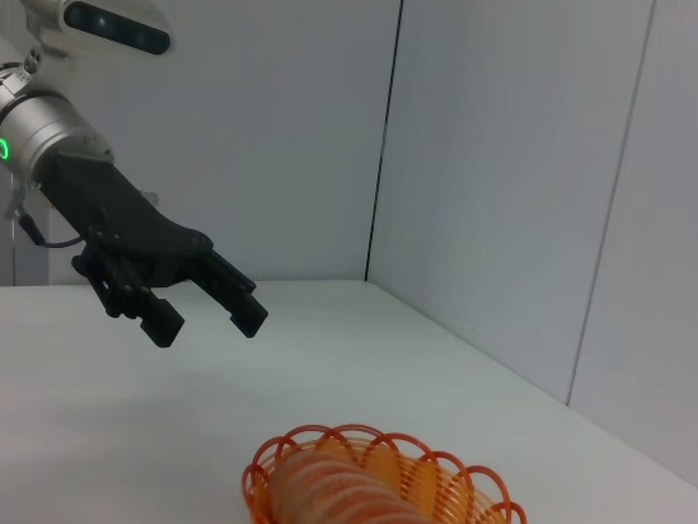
What's the distance to the bread at x=346, y=510 from the camera position in centimetres? 36.2 cm.
What's the distance to the basket at x=492, y=510 from the camera position in centimetres? 41.2 cm.
What's the distance to the point at x=174, y=248 from the camera position in centimetres? 41.0 cm.
What's the distance to the point at x=317, y=268 from the camera position in centimetres? 96.4 cm.
